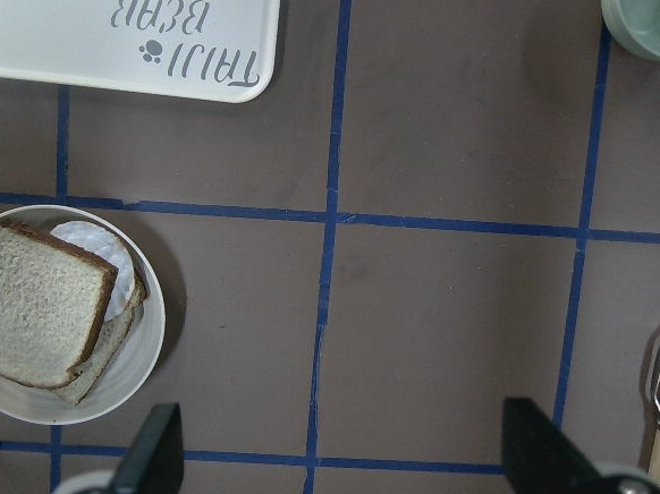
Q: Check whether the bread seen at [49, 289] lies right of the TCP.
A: no
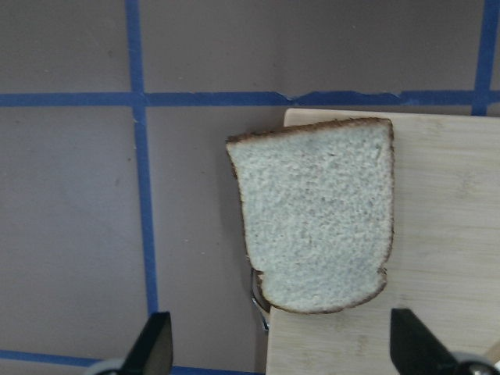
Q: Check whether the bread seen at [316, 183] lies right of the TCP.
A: yes
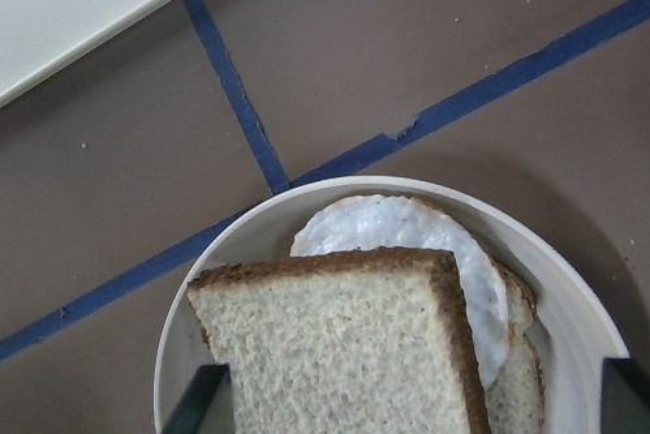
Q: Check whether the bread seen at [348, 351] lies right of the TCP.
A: no
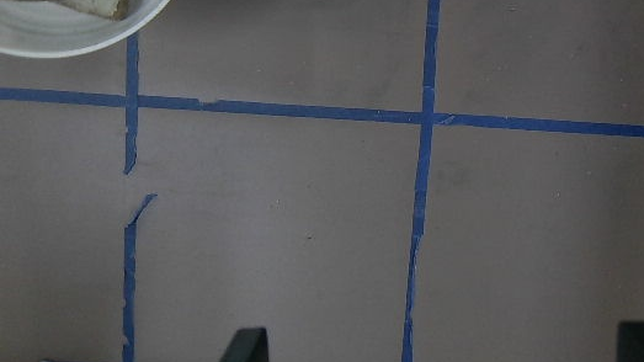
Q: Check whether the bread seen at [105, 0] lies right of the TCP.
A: no
